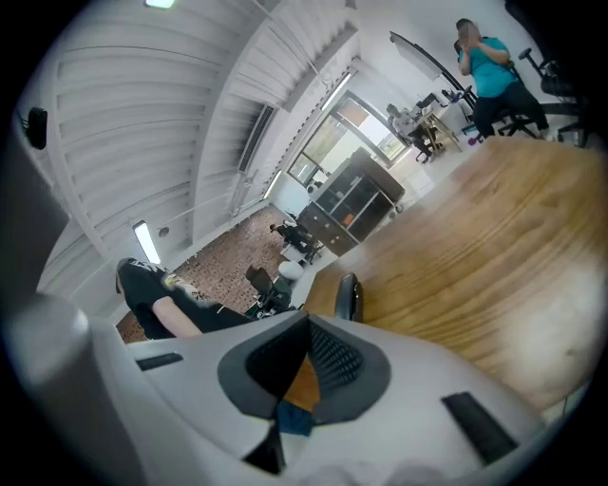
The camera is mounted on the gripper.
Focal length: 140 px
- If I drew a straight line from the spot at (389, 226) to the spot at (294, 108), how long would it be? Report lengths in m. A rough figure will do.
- 3.00m
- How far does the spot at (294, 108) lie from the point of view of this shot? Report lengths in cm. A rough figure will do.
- 211cm
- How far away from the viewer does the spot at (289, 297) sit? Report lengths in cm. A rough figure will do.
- 178cm
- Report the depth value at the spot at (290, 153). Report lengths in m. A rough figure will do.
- 3.82m
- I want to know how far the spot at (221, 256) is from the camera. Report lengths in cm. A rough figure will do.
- 295cm
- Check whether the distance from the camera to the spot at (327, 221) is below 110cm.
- no
